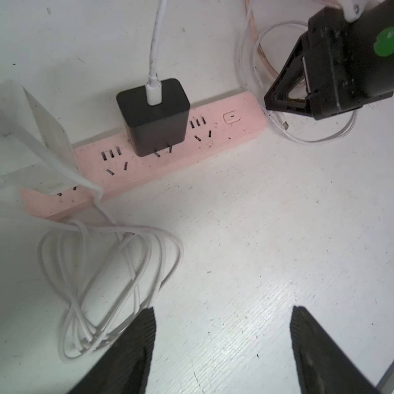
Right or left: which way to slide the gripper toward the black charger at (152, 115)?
Left for the black charger at (152, 115).

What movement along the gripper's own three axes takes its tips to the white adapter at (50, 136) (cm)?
To get to the white adapter at (50, 136): 12 centimetres to the left, 5 centimetres up and 9 centimetres forward.

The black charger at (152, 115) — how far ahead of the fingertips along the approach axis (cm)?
10 centimetres more.

